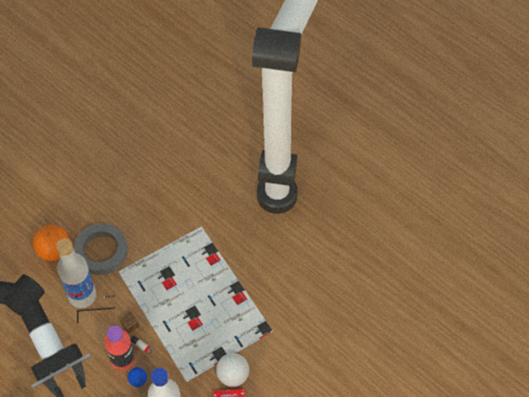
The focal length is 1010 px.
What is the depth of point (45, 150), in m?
2.360
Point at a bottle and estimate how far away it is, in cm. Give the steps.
Location: (119, 348)
Edge pixels: (108, 351), (130, 343)
Size in the image = √((130 − 108)² + (351 − 343)²) = 23 px
Physical size ≈ 4.7 cm
Distance from the camera = focal length × physical size / size in the image = 1010 × 4.7 / 23 = 206.4 cm
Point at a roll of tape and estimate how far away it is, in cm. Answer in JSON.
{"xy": [98, 232], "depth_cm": 223.0}
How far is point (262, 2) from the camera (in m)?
2.591
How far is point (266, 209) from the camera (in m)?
2.269
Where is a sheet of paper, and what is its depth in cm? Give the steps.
Location: (194, 303)
Edge pixels: (153, 327), (235, 276)
Size in the image = √((235 − 153)² + (327 − 276)²) = 97 px
Physical size ≈ 20.8 cm
Distance from the camera = focal length × physical size / size in the image = 1010 × 20.8 / 97 = 216.6 cm
